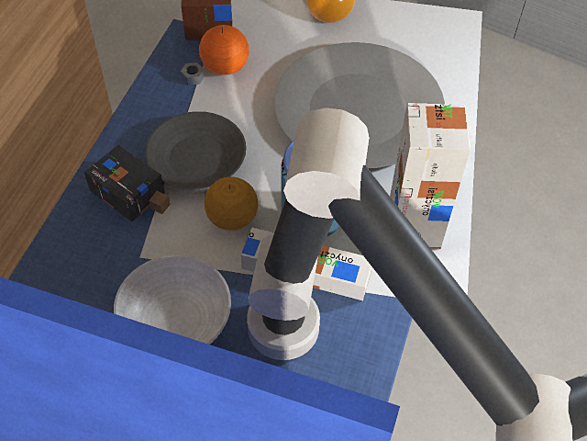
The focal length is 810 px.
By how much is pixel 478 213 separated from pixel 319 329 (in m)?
1.10

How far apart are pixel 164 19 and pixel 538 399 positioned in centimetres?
195.9

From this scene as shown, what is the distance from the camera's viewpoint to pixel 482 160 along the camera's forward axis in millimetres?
2141

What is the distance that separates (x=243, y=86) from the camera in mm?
1286

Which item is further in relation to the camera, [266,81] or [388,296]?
[266,81]

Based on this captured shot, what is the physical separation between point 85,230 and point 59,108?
1.355ft

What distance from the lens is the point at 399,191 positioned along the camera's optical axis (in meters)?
1.03

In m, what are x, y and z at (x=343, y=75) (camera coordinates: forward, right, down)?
(1.298, 0.080, -0.232)

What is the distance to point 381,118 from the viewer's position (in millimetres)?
1246

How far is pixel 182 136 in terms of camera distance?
3.993ft

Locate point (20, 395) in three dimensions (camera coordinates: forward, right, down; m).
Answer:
(0.757, -0.256, 0.164)

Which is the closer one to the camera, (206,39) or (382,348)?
(382,348)

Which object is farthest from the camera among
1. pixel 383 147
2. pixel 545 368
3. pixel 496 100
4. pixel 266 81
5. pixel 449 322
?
pixel 496 100

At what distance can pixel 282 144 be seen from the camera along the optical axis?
121.9 centimetres

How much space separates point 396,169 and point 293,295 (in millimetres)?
268

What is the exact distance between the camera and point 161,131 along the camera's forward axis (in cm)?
120.6

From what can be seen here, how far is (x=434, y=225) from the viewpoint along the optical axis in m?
1.07
